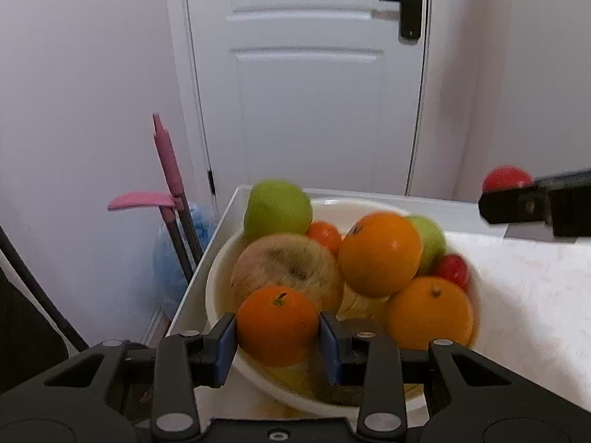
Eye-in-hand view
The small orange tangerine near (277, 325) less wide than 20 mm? no
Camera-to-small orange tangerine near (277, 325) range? The small orange tangerine near (277, 325) sits 130 mm from the camera.
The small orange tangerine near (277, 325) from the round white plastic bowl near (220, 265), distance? The Euclidean distance from the small orange tangerine near (277, 325) to the round white plastic bowl near (220, 265) measures 130 mm.
